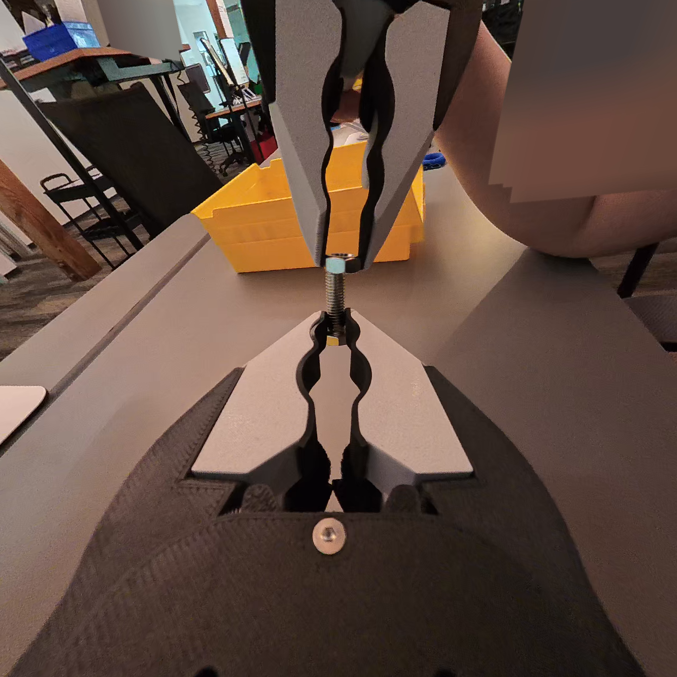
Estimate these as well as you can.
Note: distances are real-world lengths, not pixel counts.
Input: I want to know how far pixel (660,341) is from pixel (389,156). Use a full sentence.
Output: The distance from pixel (660,341) to pixel (389,156) is 42.4 centimeters.
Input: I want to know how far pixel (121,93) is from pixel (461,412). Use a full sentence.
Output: The distance from pixel (121,93) to pixel (461,412) is 126.8 centimeters.
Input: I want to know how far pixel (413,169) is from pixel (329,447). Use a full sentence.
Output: The distance from pixel (413,169) to pixel (329,447) is 18.6 centimeters.
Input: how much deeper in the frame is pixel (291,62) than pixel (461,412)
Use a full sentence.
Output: Relative to pixel (461,412), pixel (291,62) is further back by 2.7 centimeters.
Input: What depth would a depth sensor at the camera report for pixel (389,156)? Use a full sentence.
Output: The distance between the lens and pixel (389,156) is 11.9 centimeters.
